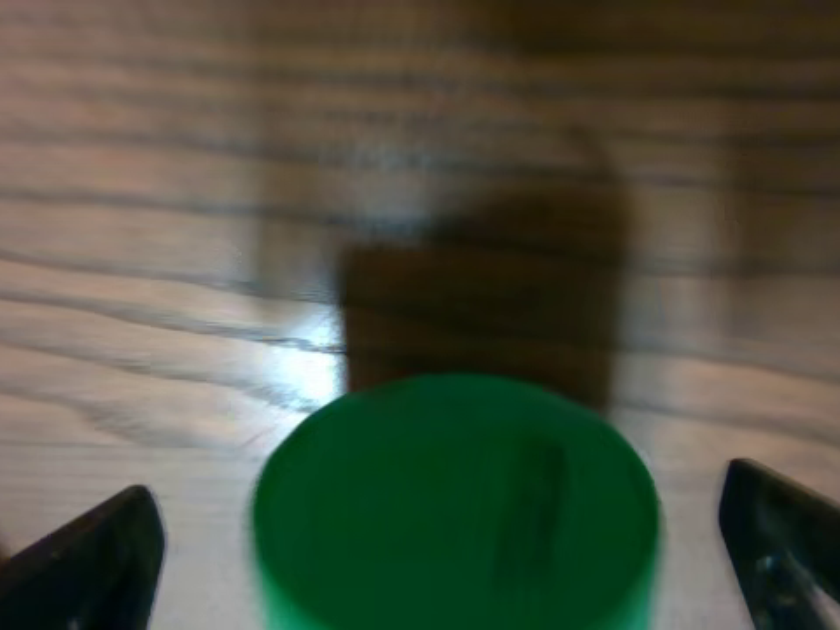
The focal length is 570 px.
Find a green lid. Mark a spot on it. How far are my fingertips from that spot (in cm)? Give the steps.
Where the fingertips would meet: pixel (424, 521), depth ≈ 9.5 cm
Green lid: pixel (455, 513), depth ≈ 8.4 cm
Ahead = object depth − fingertip depth = 8.4 − 9.5 = -1.1 cm
Right of the fingertips ≈ 0.5 cm
Down from the fingertips ≈ -0.5 cm
Distance = √(ahead² + right² + down²) = √((-1.1)² + 0.5² + (-0.5)²) = 1.3 cm
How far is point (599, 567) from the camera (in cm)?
7.8
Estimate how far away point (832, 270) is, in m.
0.11
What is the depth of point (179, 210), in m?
0.11
